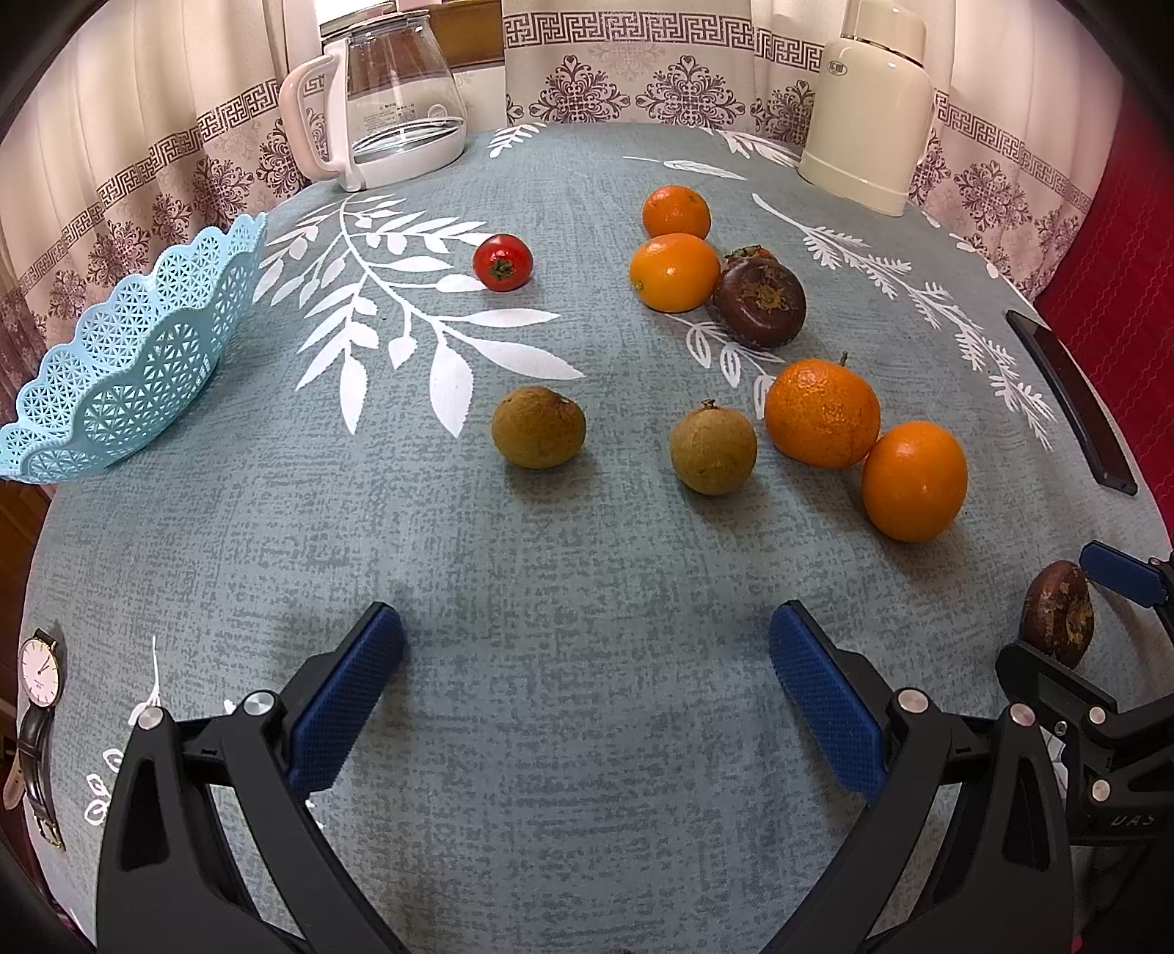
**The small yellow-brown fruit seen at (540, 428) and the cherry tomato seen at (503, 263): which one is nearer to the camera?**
The small yellow-brown fruit.

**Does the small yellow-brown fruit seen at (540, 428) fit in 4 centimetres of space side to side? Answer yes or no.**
Yes

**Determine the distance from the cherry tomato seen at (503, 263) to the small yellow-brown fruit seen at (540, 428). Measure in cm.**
Close to 10.7 centimetres.

